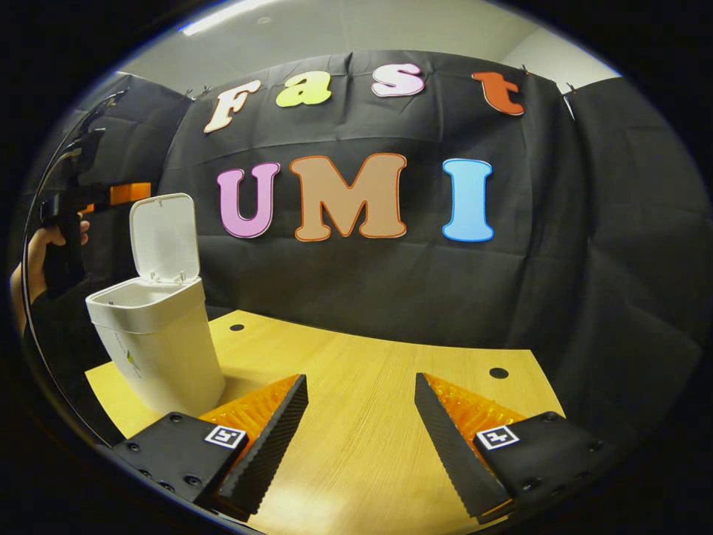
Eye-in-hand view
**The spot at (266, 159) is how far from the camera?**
Approximately 74.6 centimetres.

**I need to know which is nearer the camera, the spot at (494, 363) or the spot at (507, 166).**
The spot at (494, 363).

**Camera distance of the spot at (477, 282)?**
Approximately 63.1 centimetres.

